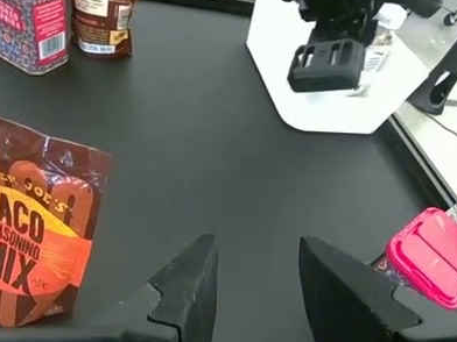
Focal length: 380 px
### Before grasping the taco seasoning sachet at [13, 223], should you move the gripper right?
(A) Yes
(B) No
B

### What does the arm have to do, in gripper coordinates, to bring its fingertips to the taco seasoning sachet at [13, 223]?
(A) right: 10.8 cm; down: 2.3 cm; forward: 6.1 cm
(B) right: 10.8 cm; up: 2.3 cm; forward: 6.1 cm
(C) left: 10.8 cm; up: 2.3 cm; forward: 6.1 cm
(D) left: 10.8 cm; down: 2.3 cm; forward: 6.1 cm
D

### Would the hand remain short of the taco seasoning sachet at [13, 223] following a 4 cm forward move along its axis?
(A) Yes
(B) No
A

